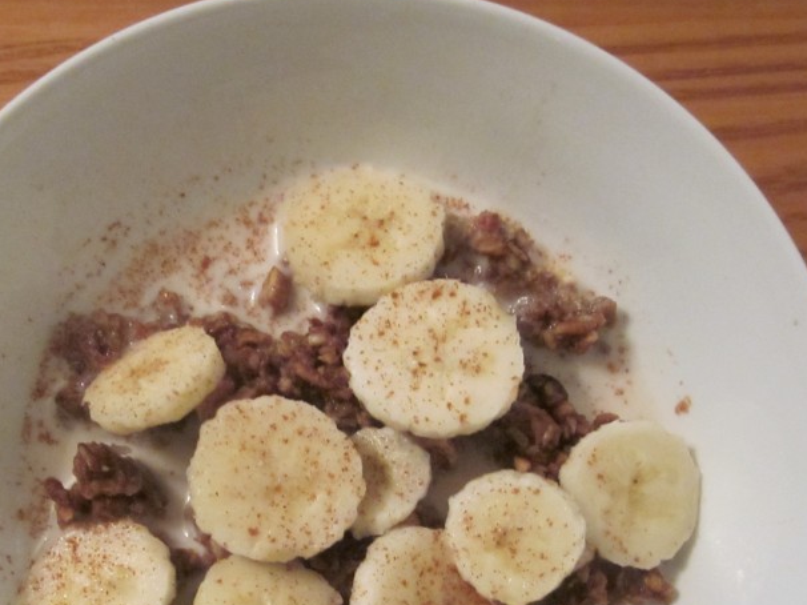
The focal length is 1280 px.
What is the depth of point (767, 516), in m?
0.216
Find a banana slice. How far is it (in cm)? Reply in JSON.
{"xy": [274, 480], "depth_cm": 22.0}
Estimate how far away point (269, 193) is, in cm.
24.0
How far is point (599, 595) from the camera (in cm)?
22.6
